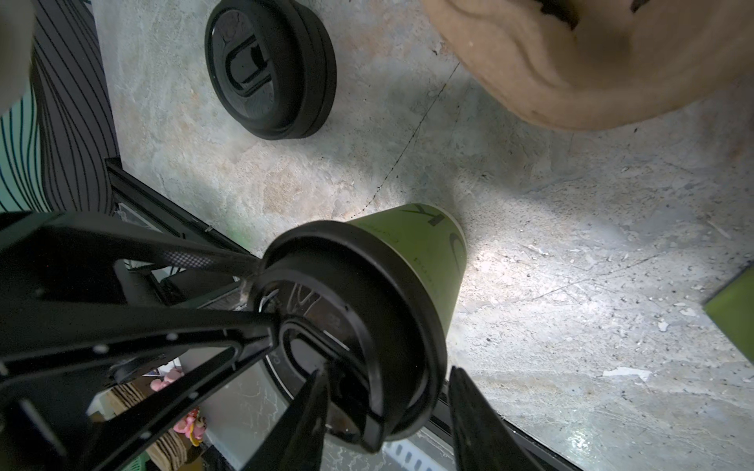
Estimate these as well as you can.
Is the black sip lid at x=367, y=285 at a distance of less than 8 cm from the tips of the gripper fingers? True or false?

true

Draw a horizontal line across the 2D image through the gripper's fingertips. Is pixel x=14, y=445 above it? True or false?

false

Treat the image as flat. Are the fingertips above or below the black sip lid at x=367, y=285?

below

